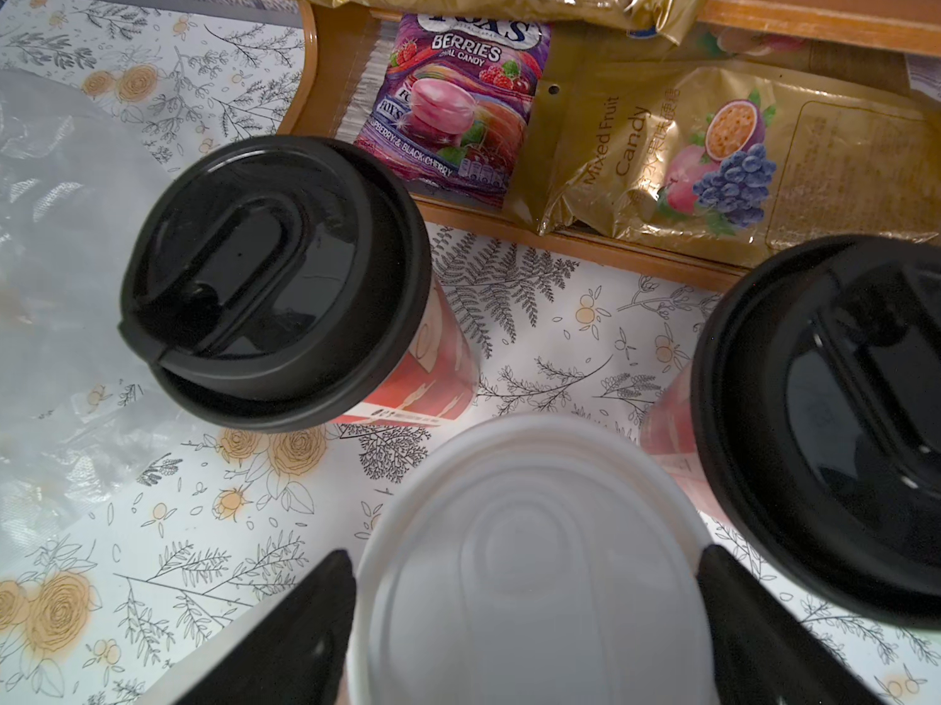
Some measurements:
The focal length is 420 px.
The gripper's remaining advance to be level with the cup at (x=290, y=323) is 1.5 in.
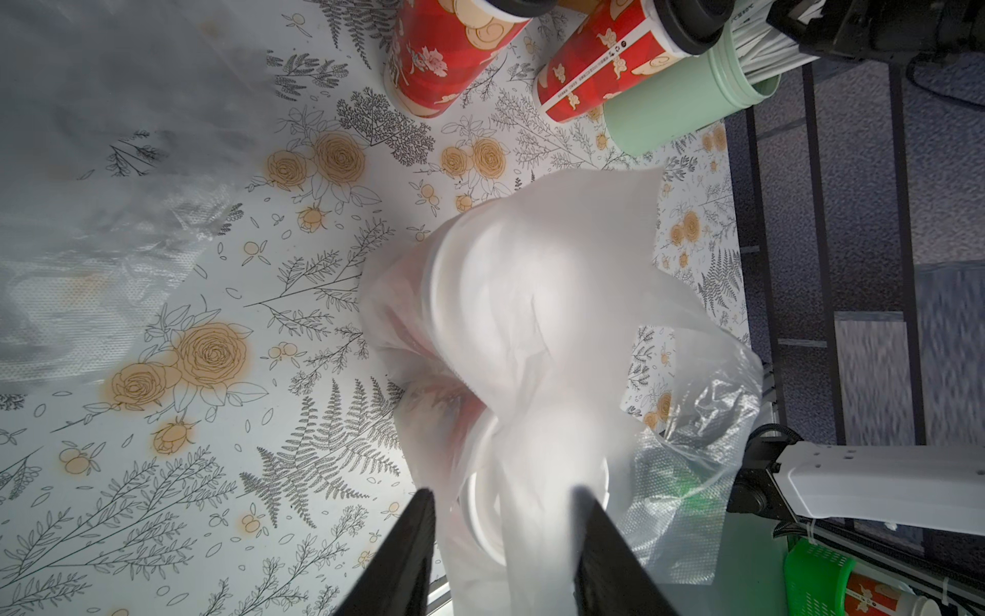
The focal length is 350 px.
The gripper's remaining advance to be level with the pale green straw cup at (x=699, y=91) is 13.8 in.
